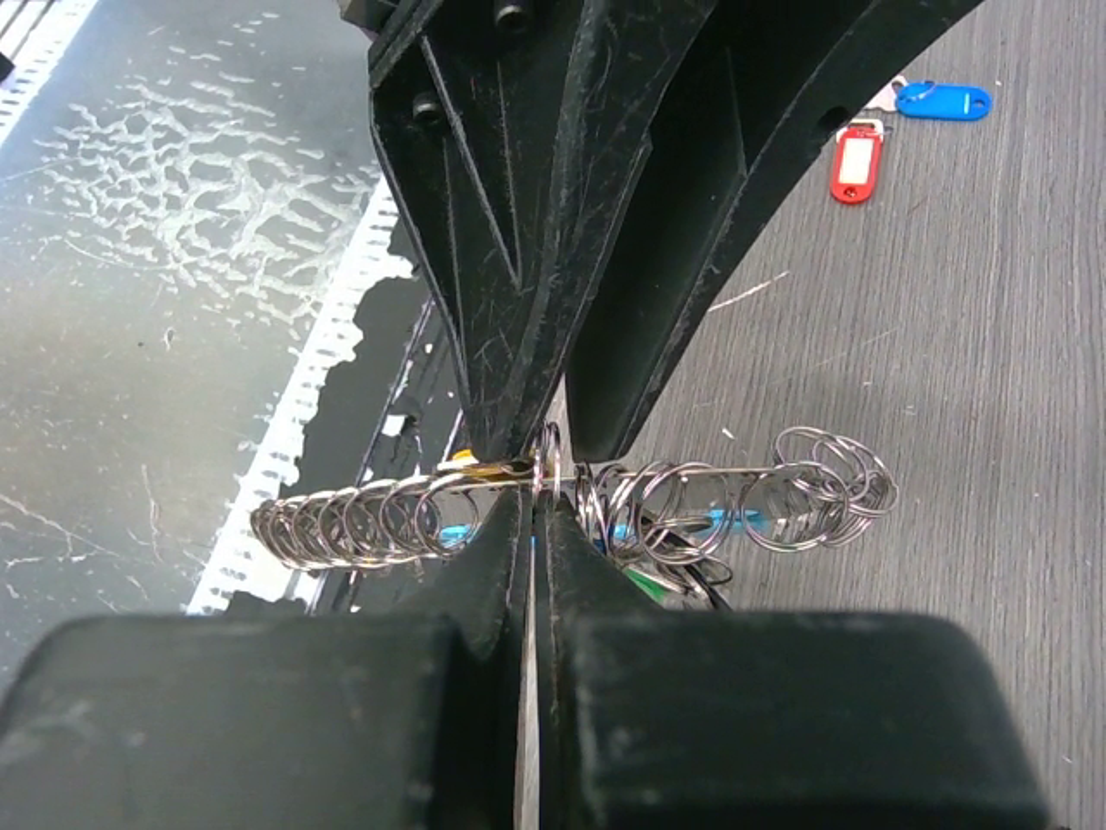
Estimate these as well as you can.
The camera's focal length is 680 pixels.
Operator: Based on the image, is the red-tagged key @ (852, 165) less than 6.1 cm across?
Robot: yes
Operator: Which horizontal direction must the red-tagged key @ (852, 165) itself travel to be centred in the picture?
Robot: left
